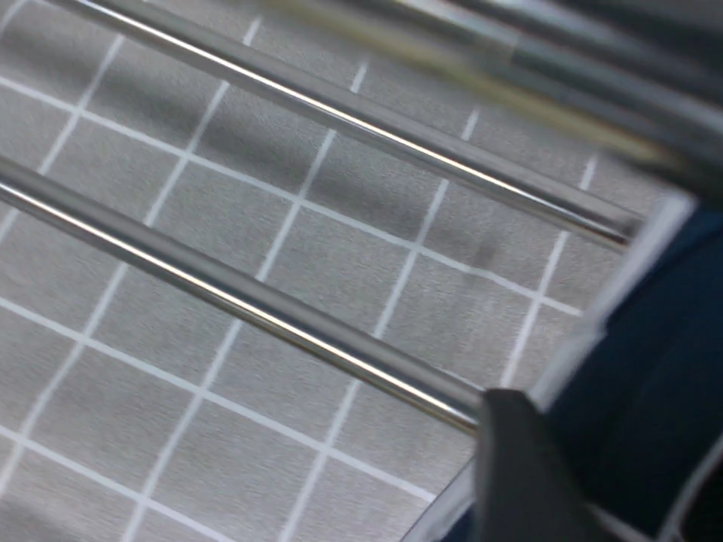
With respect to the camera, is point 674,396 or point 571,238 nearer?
point 674,396

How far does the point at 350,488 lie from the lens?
0.230 meters

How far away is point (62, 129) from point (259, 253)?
3.77 inches

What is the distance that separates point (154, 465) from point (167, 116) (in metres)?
0.134

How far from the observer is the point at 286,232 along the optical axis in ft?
0.836

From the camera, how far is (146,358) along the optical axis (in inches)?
9.48

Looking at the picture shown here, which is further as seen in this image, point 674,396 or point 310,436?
point 310,436

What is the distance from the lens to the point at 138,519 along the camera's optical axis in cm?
22.6

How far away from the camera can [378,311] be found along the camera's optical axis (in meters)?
0.247

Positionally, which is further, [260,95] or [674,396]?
[260,95]

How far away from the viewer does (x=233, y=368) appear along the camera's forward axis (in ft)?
0.789

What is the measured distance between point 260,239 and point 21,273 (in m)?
0.090

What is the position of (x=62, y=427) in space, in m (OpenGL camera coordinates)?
(-0.105, -0.055, -0.233)

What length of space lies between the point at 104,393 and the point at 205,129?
0.353 feet

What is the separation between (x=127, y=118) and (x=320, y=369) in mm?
127

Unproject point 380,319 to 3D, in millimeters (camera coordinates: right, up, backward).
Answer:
(7, -17, -246)

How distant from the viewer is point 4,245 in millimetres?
251

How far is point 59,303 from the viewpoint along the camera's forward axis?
246 millimetres

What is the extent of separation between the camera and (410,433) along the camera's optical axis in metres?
0.235

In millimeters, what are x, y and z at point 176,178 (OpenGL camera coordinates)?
(-71, 36, -260)

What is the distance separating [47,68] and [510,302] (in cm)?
20.6
